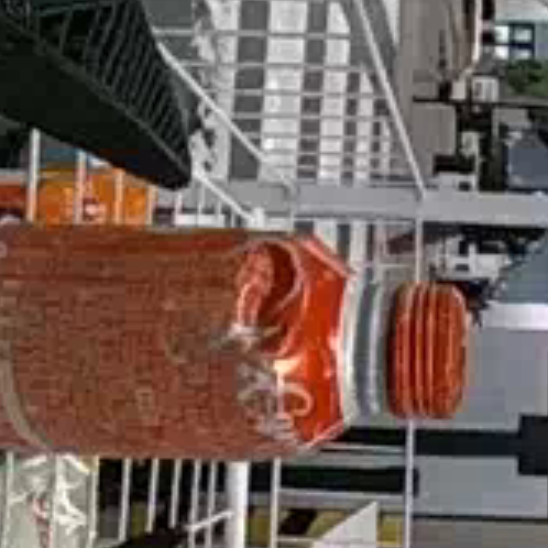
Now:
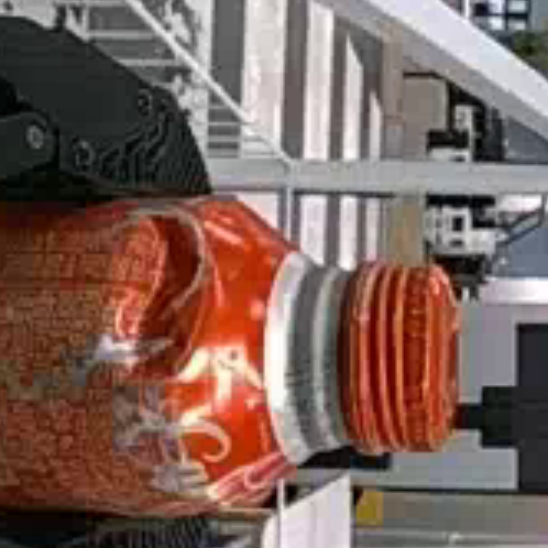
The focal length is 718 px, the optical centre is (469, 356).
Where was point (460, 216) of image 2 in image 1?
[465, 241]
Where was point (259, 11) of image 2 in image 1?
[280, 33]
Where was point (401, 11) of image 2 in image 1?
out of view
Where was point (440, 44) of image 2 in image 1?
out of view
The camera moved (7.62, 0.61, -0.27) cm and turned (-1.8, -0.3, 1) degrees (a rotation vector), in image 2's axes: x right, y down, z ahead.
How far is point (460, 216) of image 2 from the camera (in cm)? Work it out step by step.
In image 1: (465, 241)
Lens distortion: small
Without the rotation = (465, 241) rotated by (1.8, 0.3, -1) degrees = (467, 218)
Disparity in x = 467 - 460 = 7 px, too small to triangulate
Estimated depth ~ 843.4 cm
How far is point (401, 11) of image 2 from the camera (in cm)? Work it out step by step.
In image 1: out of view, so can't triangulate
Estimated depth ~ 21.7 cm
